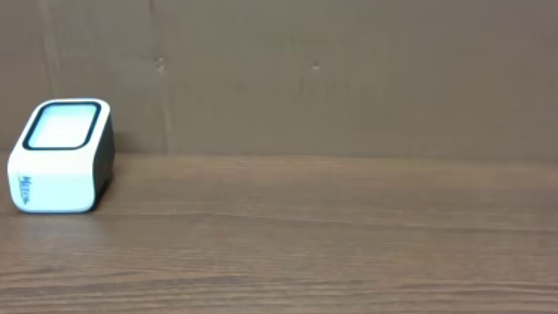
Give me the depth of the spot at (204, 101).
Answer: 0.623 meters
Compute the depth of the brown cardboard wall located at (380, 30) in camera coordinates. If something is missing from the image, reply "skip".
Answer: 0.580 meters
Which sits in front relative to the camera, the spot at (51, 131) or the spot at (81, 255)?
Answer: the spot at (81, 255)
